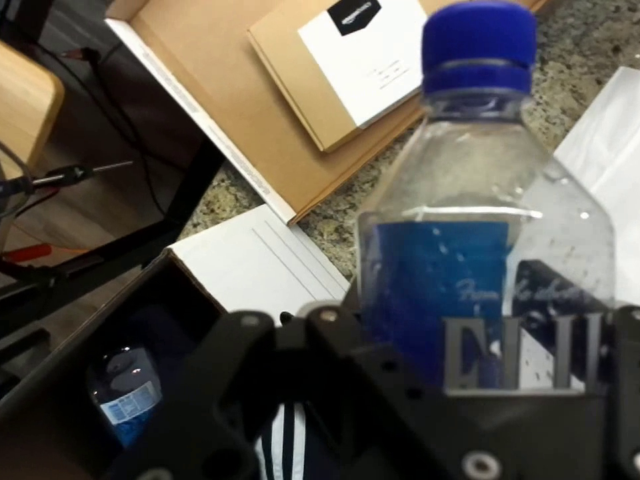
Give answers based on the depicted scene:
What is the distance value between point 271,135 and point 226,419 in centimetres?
54.2

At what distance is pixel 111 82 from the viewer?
149.9 centimetres

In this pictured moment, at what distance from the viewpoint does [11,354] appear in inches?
68.70

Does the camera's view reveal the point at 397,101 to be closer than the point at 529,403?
No

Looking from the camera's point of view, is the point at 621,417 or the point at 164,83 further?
the point at 164,83

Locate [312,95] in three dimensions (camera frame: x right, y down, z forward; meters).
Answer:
(-0.008, -0.165, 0.559)

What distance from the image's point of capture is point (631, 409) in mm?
77

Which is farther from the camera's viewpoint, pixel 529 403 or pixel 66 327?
pixel 66 327

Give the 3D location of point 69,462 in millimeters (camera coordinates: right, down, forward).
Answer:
(-310, 277, 640)

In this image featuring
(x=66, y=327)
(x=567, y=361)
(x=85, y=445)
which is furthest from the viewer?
(x=66, y=327)

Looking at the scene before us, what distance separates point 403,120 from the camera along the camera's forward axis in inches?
22.18

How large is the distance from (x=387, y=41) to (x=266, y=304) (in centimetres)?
31.0

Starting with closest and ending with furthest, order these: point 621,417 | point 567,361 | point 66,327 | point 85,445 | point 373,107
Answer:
point 621,417 < point 567,361 < point 373,107 < point 85,445 < point 66,327

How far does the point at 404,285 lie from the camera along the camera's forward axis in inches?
4.65

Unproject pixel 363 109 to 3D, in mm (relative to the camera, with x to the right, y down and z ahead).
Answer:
(49, -147, 547)

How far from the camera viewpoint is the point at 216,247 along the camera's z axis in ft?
1.517

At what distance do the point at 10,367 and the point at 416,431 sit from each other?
208.5cm

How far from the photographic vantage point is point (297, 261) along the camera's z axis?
56.2 cm

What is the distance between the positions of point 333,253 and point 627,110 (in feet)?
1.181

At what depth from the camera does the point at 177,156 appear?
4.946 feet

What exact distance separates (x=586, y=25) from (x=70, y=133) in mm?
1494

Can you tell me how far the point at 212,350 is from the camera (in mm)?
110

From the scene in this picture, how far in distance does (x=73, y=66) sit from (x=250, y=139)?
1.184 meters
